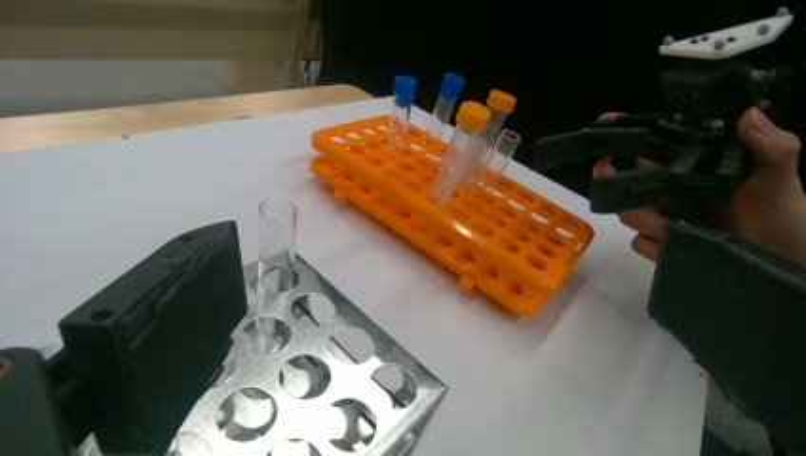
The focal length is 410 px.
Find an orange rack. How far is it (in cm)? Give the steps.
Pixel: (510, 242)
Opposite edges: (312, 135), (565, 278)
Size in the image = sqrt((565 - 312)^2 + (278 - 135)^2) = 291 px
Physical size: about 24.1 cm
Depth = focal length * physical size / size in the image = 410 * 24.1 / 291 = 34.0 cm
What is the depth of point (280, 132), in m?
0.461
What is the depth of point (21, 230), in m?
0.261
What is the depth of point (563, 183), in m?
1.130
